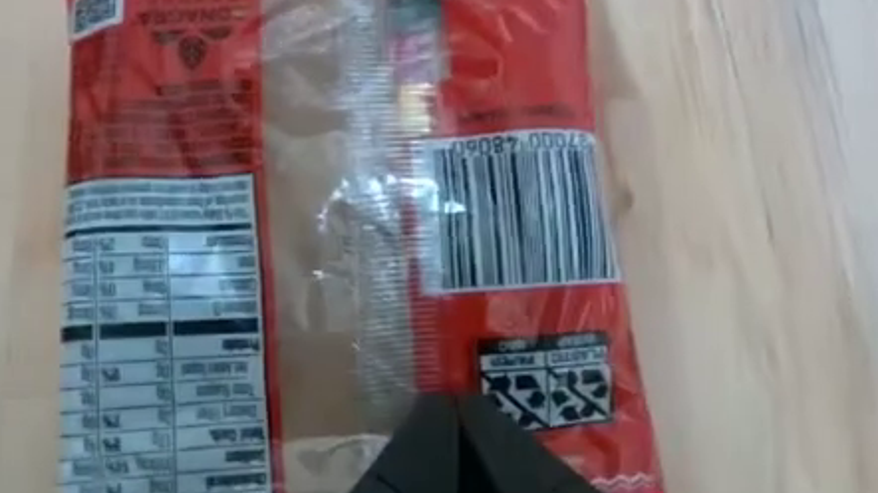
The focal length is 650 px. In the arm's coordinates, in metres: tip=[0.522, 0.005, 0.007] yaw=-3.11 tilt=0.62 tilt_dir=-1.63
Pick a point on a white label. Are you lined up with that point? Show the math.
White label: at (163, 476)
Spot straight below the gripper: (430, 426)
Error right in the image ≈ -0.043 m
Error up in the image ≈ -0.009 m
Image right, in the arm's axes = (cos(yaw), sin(yaw)) = (cos(-3.11), sin(-3.11)) = (-1.000, -0.032)
Image up, in the arm's axes = (-sin(yaw), cos(yaw)) = (0.032, -1.000)
Move = error right × image right + error up × image up = -0.043 × (-1.000, -0.032) + (-0.009) × (0.032, -1.000) = (0.043, 0.010) m
Target = tip + move = (0.522, 0.005) + (0.043, 0.010) = (0.565, 0.015) m
Length of the move = √(0.043² + 0.010²) = 0.044 m
Lined up (within 0.02 m)? 0.044 ≥ 0.02, so no
